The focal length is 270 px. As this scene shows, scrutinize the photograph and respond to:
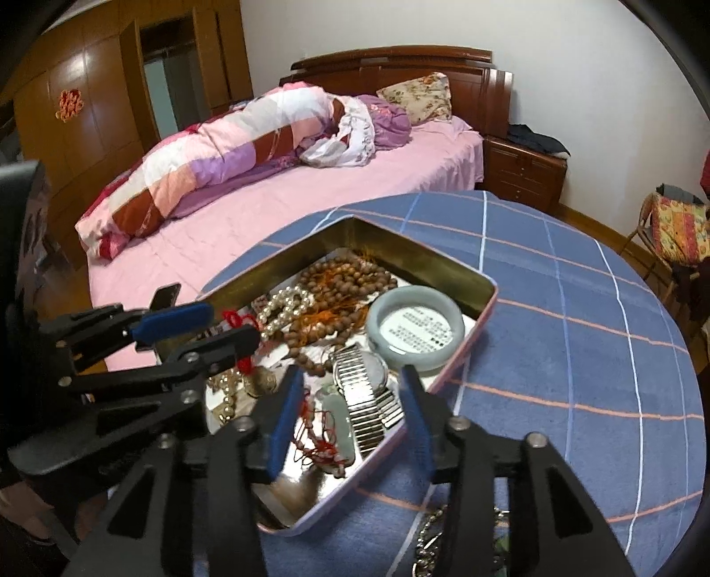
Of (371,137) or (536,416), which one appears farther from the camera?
(371,137)

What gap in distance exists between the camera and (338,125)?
0.916 metres

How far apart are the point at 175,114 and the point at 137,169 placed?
277.0cm

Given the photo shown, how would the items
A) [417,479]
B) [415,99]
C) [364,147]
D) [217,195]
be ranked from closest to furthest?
[417,479] → [217,195] → [364,147] → [415,99]

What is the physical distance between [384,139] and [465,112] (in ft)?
2.652

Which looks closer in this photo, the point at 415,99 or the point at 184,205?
the point at 184,205

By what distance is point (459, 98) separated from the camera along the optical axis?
1223 millimetres

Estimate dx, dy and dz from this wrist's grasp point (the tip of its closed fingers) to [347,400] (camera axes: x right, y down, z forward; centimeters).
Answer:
(0.0, 1.6, 1.1)

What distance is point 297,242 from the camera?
20.9 cm

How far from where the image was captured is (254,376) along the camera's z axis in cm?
16.5

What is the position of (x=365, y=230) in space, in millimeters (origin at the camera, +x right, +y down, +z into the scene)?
(17, -64, 235)

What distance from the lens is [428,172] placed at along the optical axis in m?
0.847

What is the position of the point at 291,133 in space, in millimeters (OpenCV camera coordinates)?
(-191, -595, 807)

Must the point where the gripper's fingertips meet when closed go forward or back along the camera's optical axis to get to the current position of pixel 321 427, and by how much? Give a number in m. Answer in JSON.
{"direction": "forward", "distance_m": 0.019}

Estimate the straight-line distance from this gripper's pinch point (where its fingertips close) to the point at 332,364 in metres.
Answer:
0.046

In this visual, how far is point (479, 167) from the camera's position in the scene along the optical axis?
1245 mm

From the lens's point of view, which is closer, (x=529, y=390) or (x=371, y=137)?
(x=529, y=390)

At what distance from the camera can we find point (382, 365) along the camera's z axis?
0.172 metres

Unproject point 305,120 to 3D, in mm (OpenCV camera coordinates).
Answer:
(-146, -657, 808)

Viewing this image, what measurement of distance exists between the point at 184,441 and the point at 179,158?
0.923 m

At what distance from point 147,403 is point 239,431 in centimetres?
4.0

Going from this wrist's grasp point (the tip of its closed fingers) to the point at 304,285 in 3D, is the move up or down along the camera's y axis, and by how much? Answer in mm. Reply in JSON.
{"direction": "up", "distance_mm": 51}

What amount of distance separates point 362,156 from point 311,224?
0.721 metres

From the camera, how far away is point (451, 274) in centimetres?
19.3

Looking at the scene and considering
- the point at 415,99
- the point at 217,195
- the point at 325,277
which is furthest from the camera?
the point at 415,99

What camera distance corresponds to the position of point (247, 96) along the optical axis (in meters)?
2.250

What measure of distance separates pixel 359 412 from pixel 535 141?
1.823 m
